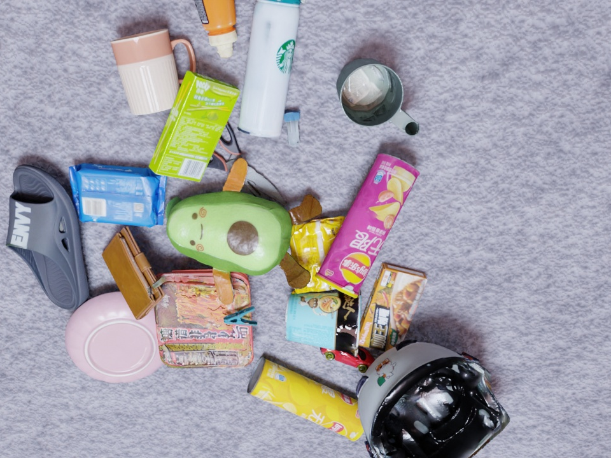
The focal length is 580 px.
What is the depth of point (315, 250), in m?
0.92
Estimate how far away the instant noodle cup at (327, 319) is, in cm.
96.9
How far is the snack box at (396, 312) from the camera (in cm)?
98.8
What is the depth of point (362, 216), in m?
0.84
